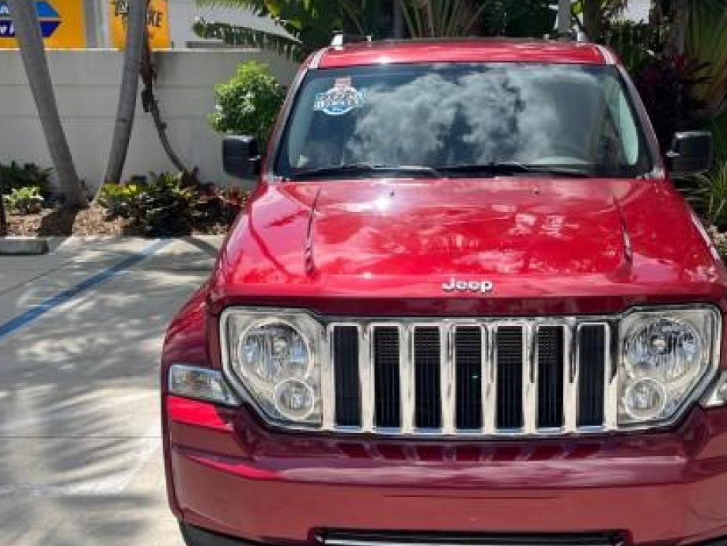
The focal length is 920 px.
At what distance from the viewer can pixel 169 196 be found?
34.1 feet

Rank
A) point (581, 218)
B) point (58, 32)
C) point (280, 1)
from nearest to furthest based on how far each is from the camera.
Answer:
point (581, 218) < point (280, 1) < point (58, 32)

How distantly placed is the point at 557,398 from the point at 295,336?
0.82m

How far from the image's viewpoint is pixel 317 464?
268 centimetres

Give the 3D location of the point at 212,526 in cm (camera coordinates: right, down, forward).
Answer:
(-46, 78, 287)

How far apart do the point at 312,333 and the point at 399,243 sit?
46 centimetres

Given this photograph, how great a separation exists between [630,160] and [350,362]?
6.18 ft

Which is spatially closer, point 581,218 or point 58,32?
point 581,218

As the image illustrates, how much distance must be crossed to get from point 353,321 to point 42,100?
908 cm

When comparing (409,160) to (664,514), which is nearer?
(664,514)

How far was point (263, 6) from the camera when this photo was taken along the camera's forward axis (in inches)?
473

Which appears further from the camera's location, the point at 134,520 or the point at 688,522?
the point at 134,520

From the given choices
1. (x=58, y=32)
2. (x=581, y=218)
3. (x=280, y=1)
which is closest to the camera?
(x=581, y=218)

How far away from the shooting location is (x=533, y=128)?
412 centimetres

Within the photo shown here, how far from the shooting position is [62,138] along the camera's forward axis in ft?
36.4

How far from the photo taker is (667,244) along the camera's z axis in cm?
305

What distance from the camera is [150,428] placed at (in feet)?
16.1

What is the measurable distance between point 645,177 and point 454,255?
1.39 meters

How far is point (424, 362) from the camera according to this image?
275 centimetres

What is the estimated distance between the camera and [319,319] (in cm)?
278

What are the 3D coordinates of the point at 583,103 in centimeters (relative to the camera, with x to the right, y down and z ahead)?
(102, -79, 420)

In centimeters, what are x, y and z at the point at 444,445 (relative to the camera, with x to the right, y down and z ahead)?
(24, 52, 273)

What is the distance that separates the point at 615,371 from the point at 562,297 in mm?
278
